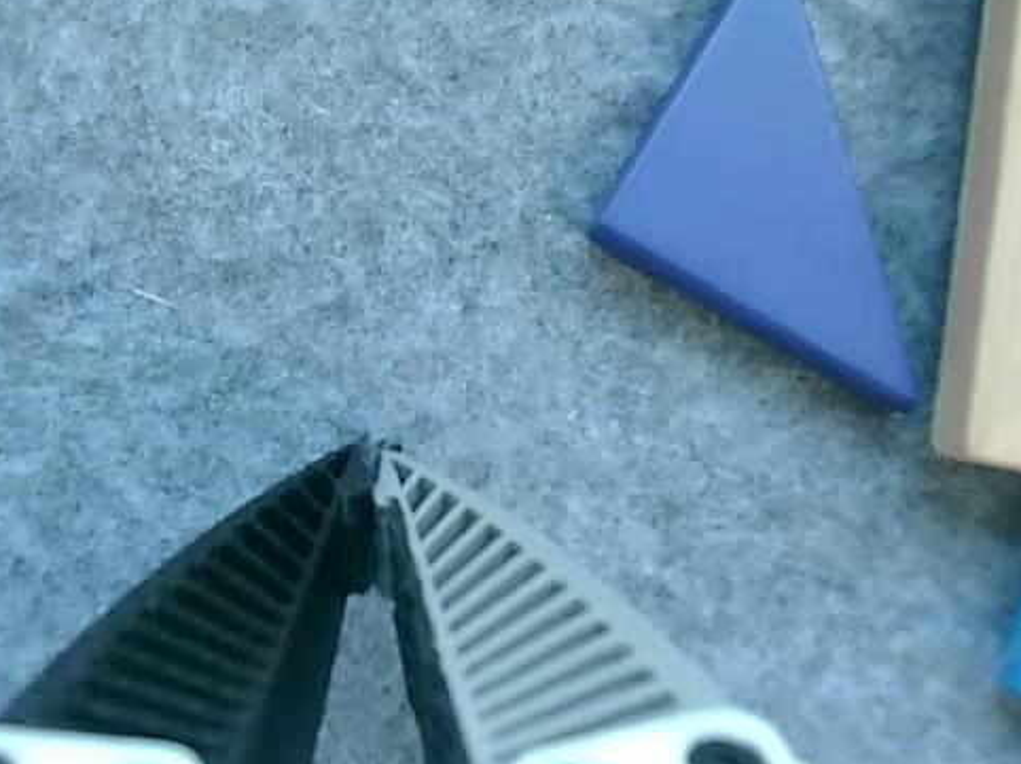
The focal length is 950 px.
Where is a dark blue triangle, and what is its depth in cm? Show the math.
Pixel: (733, 204)
Edges: (600, 243), (850, 169)
Span in pixels = sqrt((850 - 600)**2 + (243 - 169)**2) = 261 px
Real span ~ 3.2 cm
Distance from the camera = focal length * real span / span in pixels = 950 * 3.2 / 261 = 11.6 cm
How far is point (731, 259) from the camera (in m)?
0.121
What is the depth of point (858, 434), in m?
0.128
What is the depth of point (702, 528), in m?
0.128
